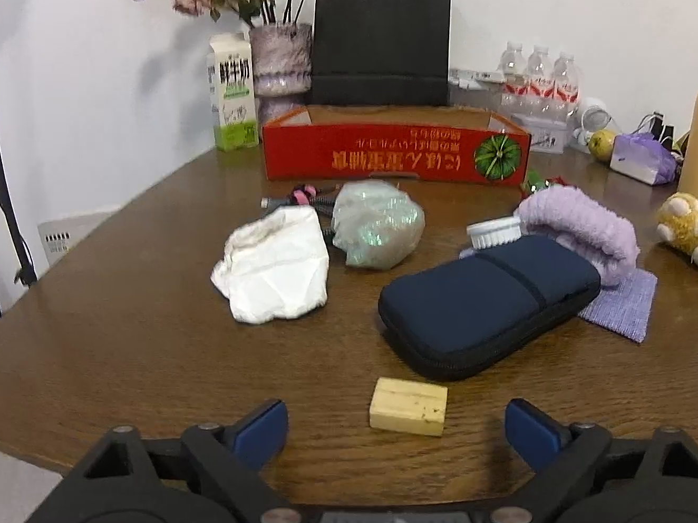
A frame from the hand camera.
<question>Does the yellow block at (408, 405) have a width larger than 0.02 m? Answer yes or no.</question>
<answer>yes</answer>
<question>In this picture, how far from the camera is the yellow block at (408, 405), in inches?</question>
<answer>Depth: 6.4 in.</answer>
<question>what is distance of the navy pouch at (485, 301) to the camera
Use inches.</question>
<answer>I'd estimate 7.8 in.</answer>
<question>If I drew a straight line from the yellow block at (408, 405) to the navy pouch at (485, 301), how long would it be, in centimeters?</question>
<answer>Just about 7.1 cm.</answer>
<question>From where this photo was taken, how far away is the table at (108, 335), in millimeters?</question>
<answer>Roughly 207 mm from the viewpoint.</answer>
